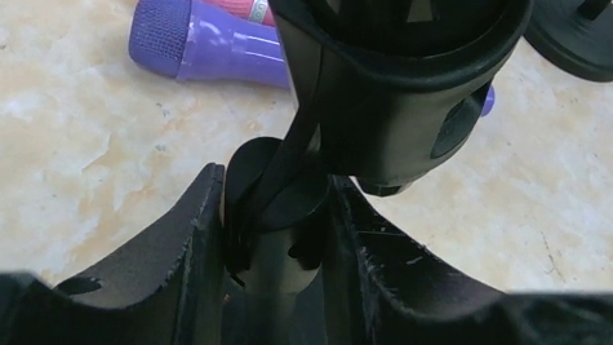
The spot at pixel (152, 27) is 41 mm above the tabletop.
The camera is 264 mm above the tabletop.
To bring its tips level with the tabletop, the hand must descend 138 mm.
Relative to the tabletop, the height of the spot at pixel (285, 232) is 156 mm.
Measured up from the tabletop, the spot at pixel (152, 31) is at 39 mm.
